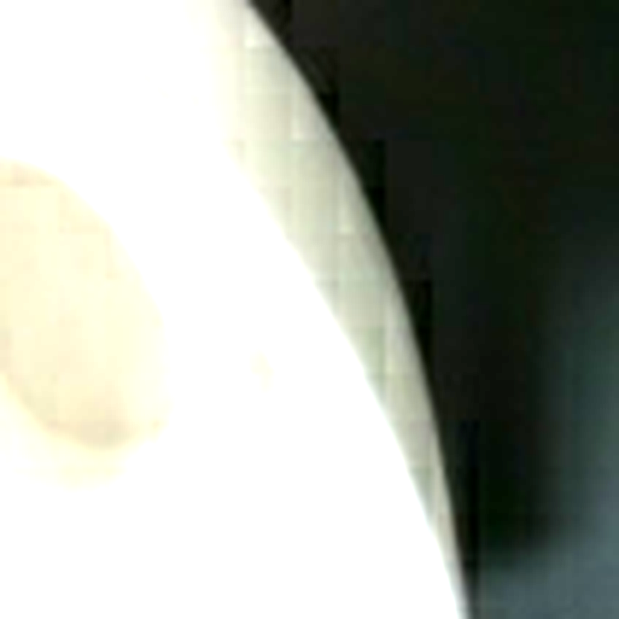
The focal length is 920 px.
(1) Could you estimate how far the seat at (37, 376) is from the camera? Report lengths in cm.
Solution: ~8.7 centimetres
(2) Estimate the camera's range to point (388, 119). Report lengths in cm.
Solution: ~8.7 centimetres
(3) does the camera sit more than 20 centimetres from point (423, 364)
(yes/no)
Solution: no
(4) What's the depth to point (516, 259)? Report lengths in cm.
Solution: ~8.9 centimetres
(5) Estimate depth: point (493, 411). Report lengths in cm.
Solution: ~9.3 centimetres
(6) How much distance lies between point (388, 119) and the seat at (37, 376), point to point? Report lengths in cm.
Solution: ~3.5 centimetres
